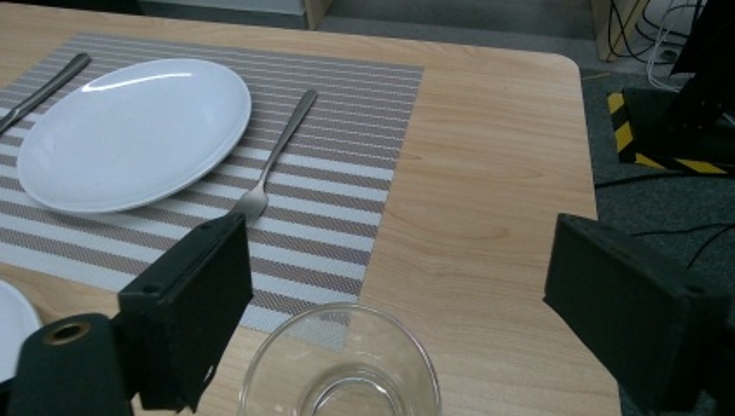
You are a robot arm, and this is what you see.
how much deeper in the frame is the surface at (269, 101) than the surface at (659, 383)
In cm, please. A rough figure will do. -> 31
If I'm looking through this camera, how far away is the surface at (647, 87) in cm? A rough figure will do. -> 125
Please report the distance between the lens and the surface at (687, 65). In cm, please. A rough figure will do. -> 105
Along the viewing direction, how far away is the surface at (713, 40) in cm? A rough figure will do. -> 95
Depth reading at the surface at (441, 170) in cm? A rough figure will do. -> 31
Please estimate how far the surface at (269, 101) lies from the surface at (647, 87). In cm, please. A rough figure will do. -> 139
